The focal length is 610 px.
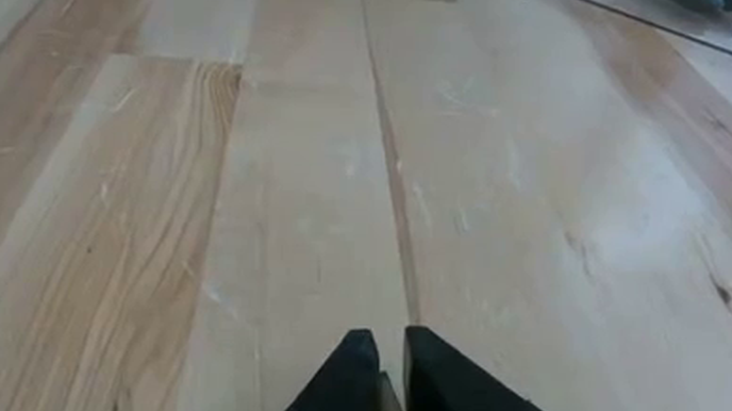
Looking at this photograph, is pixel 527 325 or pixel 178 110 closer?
pixel 527 325

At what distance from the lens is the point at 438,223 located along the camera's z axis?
186 millimetres

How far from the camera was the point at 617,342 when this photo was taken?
0.520 ft

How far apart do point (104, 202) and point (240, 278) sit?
0.159 feet

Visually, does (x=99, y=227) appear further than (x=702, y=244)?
No

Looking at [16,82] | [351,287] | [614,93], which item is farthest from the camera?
[614,93]

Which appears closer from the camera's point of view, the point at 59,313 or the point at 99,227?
the point at 59,313

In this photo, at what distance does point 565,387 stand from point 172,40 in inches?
8.01

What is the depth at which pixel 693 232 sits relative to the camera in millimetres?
205

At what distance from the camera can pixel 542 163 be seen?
22.5cm

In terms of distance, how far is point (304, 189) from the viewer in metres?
0.188

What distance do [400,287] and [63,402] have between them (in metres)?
0.085

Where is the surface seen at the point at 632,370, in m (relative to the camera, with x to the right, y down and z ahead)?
(0.066, 0.041, 0.151)

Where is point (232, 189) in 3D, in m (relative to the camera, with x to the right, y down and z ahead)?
(-0.040, -0.005, 0.183)

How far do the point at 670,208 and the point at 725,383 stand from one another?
78 mm

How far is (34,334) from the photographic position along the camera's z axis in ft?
0.435

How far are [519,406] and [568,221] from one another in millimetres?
134

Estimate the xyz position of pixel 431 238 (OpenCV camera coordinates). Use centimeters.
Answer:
(1.9, 1.0, 18.0)

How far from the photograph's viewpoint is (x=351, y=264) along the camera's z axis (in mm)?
165

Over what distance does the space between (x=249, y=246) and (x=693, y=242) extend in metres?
0.141

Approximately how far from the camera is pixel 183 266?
0.512 ft

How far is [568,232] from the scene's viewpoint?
0.194m

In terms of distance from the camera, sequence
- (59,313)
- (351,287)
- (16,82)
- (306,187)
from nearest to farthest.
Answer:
1. (59,313)
2. (351,287)
3. (306,187)
4. (16,82)
